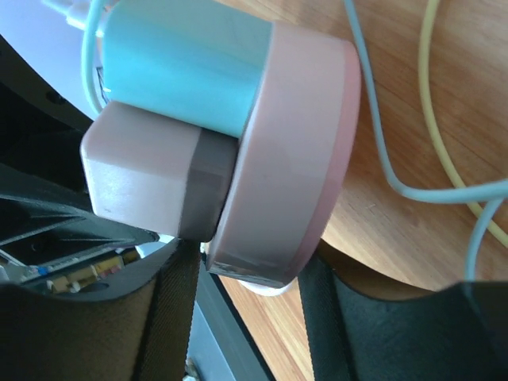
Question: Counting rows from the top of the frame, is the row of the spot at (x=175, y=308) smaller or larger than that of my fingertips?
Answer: larger

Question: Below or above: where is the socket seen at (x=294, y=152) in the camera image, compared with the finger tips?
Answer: above

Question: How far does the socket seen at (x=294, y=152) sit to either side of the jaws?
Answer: right: 1.2 centimeters

